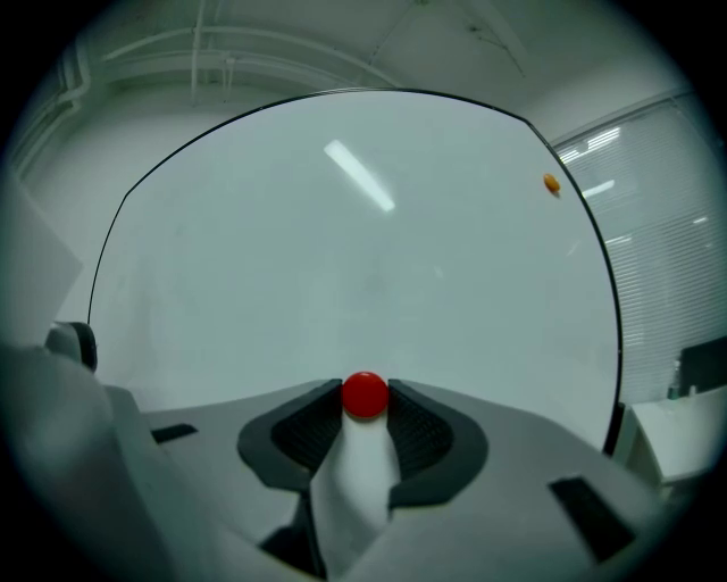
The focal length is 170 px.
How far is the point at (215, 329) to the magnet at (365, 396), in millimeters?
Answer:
~128 mm.
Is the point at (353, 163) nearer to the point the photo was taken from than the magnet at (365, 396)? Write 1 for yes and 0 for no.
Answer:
0
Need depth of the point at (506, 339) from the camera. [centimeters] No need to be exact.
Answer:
~10 cm.
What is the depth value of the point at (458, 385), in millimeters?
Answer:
~98 mm.
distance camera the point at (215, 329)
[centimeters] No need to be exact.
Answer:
~11 cm.
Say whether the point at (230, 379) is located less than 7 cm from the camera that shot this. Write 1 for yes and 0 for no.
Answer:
0
